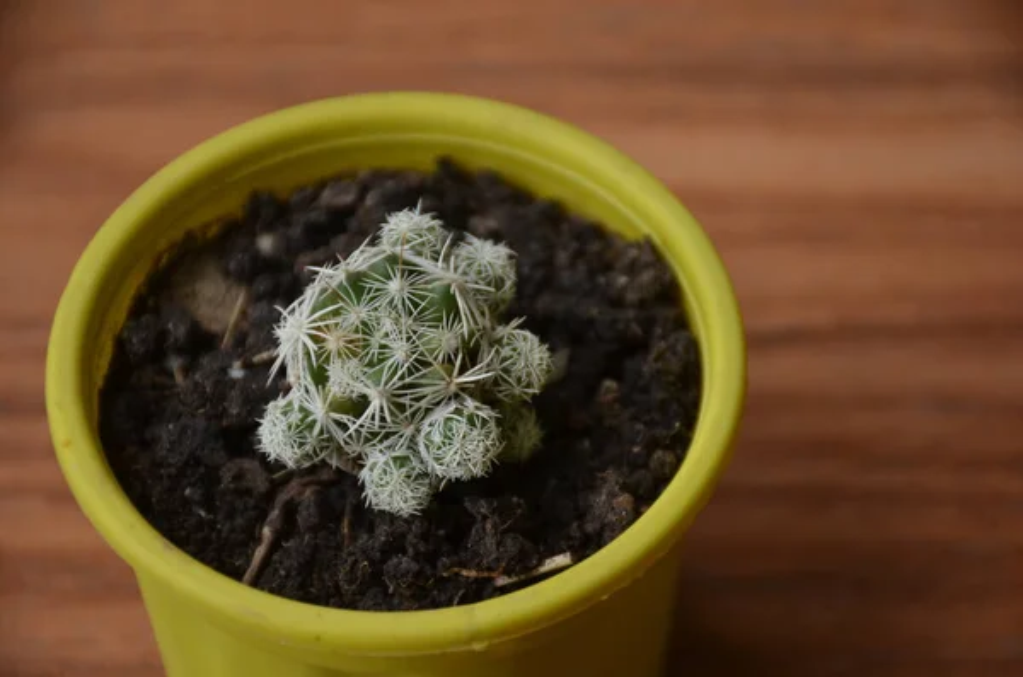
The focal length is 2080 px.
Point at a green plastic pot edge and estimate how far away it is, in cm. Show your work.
Position in the image: (389, 144)
Endpoints: (46, 364), (742, 328)
Apparent size = sqrt((742 - 46)**2 + (364 - 328)**2) = 697 px
Real size ~ 7.2 cm
Distance from the camera = focal length * real size / apparent size = 2080 * 7.2 / 697 = 21.5 cm
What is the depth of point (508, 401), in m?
0.207
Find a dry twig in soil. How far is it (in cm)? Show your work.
Position in the image: (280, 515)
Endpoints: (242, 582), (328, 468)
Apparent size = sqrt((328 - 242)**2 + (582 - 468)**2) = 143 px
Real size ~ 1.5 cm
Distance from the camera = focal length * real size / apparent size = 2080 * 1.5 / 143 = 21.8 cm
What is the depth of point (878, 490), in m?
0.266
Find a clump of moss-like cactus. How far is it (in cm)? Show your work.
Position in the image: (406, 367)
Endpoints: (338, 466), (495, 244)
Apparent size = sqrt((495 - 338)**2 + (466 - 244)**2) = 272 px
Real size ~ 2.6 cm
Distance from the camera = focal length * real size / apparent size = 2080 * 2.6 / 272 = 19.9 cm
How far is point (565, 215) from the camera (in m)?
0.233
